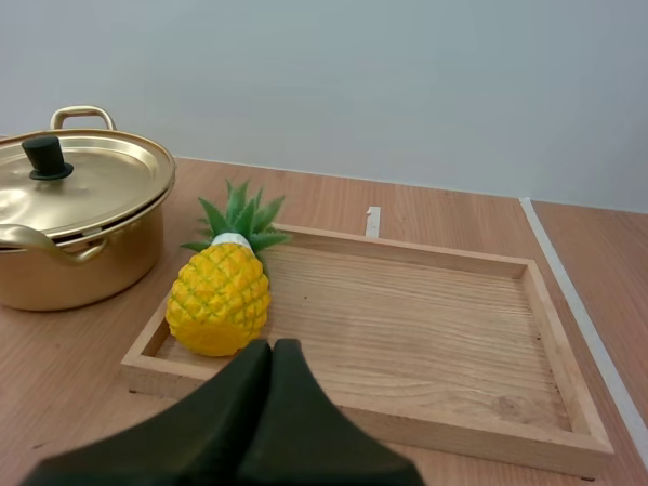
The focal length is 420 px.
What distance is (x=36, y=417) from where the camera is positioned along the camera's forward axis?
0.230 meters

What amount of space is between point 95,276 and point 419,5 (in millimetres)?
347

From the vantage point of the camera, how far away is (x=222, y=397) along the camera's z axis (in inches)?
3.07

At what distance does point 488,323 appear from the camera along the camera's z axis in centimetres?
29.7

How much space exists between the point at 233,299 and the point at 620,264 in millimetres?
348

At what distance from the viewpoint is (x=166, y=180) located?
0.306 meters

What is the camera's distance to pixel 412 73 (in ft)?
1.340

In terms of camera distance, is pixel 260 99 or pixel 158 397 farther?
pixel 260 99

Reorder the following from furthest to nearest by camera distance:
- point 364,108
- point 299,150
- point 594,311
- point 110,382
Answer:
1. point 299,150
2. point 364,108
3. point 594,311
4. point 110,382

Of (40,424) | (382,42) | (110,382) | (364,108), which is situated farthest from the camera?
(364,108)

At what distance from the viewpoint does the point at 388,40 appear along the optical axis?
1.294ft

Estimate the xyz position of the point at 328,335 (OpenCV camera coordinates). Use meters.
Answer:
(0.003, 0.061, 0.280)

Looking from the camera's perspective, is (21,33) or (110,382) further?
(21,33)

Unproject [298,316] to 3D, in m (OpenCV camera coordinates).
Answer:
(-0.018, 0.051, 0.292)

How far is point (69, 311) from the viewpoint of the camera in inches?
11.58

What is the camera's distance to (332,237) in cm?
34.6

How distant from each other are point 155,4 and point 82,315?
0.307 meters

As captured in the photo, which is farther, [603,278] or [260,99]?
[260,99]

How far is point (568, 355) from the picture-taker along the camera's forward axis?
256mm

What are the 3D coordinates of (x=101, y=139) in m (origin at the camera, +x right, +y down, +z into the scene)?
(-0.191, -0.089, 0.357)

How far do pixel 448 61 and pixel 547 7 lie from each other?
0.293ft

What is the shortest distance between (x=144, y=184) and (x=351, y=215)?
0.638 feet

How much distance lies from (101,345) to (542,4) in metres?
0.439
